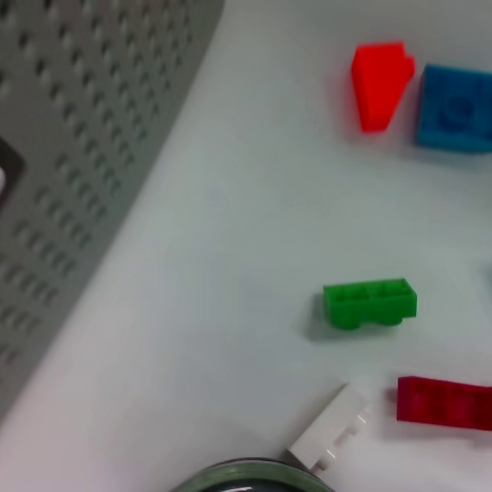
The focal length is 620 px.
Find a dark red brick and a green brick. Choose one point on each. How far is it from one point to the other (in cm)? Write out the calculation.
Dark red brick: pixel (467, 405), depth ≈ 22.2 cm
Green brick: pixel (369, 303), depth ≈ 22.4 cm
Gap in the image plane ≈ 4.9 cm
Depth gap = 22.4 - 22.2 = 0.2 cm
Straight-line distance = sqrt(gap in the image plane^2 + depth gap^2) = sqrt(4.9^2 + 0.2^2) = 4.9 cm
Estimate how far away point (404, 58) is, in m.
0.254
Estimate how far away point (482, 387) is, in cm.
22.4
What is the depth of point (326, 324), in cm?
23.6
